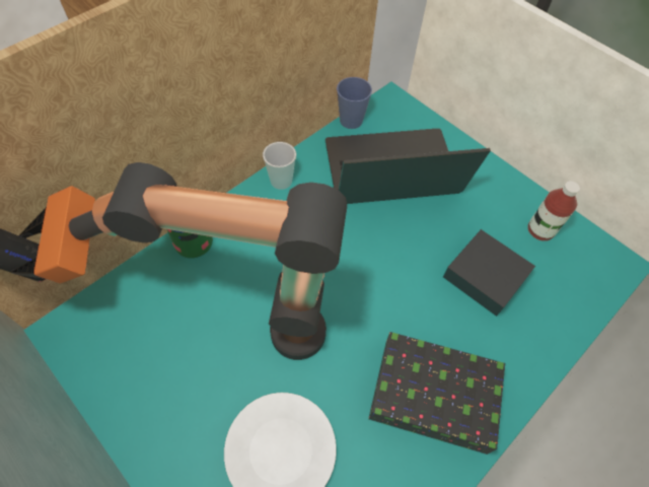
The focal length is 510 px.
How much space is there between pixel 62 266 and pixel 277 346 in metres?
0.415

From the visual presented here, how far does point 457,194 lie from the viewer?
1.254 metres

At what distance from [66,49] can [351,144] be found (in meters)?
0.696

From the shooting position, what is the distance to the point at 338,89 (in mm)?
1283

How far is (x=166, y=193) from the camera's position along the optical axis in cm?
75.6

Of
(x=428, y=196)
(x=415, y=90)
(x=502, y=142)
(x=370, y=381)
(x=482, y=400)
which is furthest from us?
(x=415, y=90)

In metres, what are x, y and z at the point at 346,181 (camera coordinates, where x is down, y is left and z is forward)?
(-0.137, -0.048, 1.112)

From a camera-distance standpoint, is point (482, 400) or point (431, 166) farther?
point (431, 166)

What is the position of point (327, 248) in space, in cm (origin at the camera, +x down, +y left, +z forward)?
(0.6, -0.3, 64.7)

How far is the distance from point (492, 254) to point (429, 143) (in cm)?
36.8

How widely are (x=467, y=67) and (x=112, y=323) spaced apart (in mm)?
1095

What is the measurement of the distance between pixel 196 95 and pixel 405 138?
1.790ft

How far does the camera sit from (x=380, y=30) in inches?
106.95

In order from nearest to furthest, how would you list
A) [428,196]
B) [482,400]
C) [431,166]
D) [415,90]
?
[482,400] → [431,166] → [428,196] → [415,90]

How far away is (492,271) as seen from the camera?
1087 millimetres

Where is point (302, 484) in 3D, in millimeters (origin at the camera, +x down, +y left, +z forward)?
(427, 39, 897)

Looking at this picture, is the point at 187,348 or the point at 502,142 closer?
the point at 187,348

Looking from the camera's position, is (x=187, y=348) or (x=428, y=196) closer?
(x=187, y=348)

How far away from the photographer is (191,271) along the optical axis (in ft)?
3.678

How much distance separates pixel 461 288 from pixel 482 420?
0.964 feet

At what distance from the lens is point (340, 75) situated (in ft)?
4.696

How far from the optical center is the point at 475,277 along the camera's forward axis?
107.8 centimetres

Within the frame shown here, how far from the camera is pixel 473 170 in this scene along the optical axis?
1.145 metres
